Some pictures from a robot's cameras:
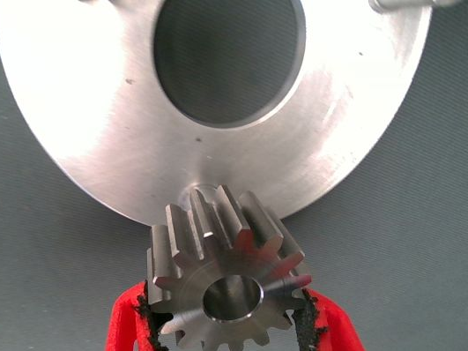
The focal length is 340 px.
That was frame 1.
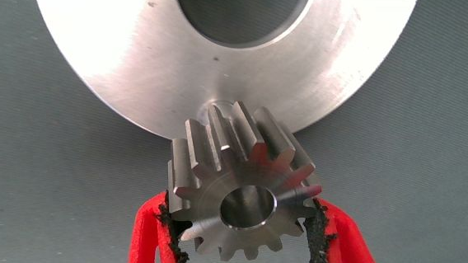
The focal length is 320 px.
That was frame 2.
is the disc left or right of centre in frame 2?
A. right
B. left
B
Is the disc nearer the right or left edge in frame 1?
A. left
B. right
A
